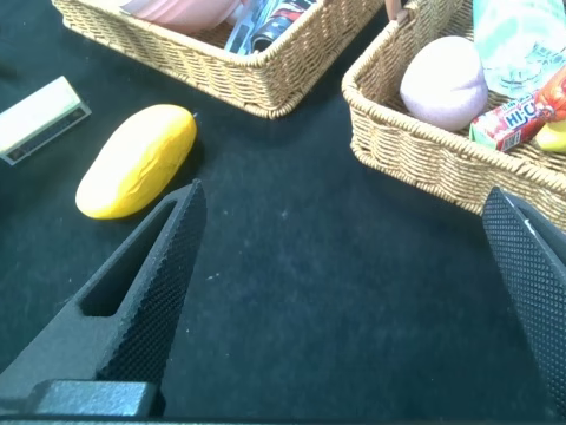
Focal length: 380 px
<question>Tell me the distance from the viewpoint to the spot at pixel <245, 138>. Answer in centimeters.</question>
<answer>I'd say 35.6cm.</answer>
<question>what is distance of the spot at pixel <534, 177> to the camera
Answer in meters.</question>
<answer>It's 0.199m away.</answer>
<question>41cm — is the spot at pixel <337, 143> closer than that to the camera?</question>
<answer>yes</answer>
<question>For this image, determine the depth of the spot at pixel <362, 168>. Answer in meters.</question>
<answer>It's roughly 0.305m from the lens.</answer>
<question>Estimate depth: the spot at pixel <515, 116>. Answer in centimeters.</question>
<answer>Looks like 26.2cm.</answer>
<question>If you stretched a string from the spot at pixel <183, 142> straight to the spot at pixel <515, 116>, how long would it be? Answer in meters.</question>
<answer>Around 0.264m.</answer>
